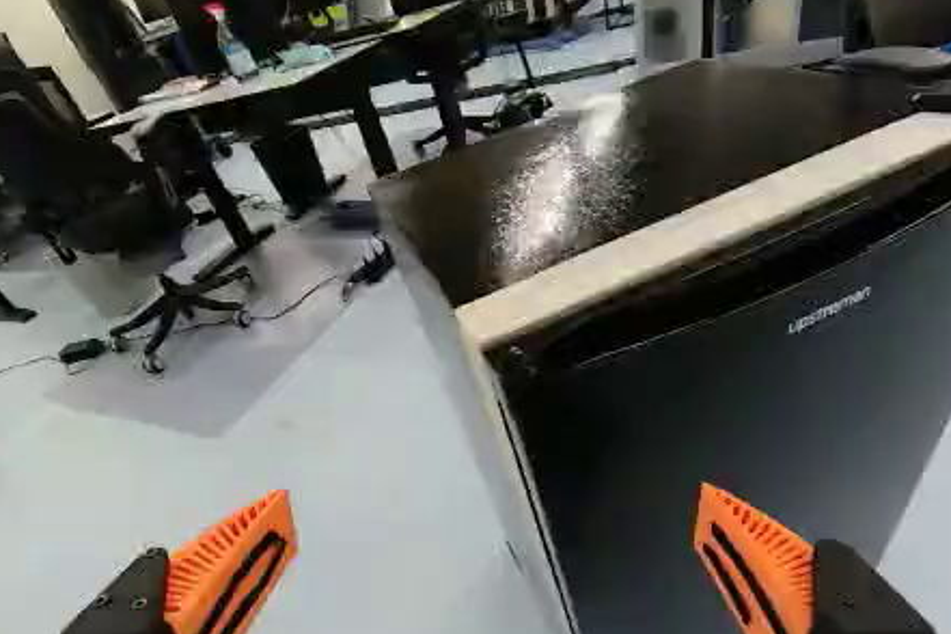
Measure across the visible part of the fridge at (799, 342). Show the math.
Actual span ~ 68.2 cm
Opposite edges: (689, 64), (883, 553)
Span in pixels = sqrt((883 - 689)**2 + (553 - 64)**2) = 526 px
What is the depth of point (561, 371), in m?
0.305
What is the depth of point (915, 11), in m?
1.167
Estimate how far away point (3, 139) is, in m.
1.434
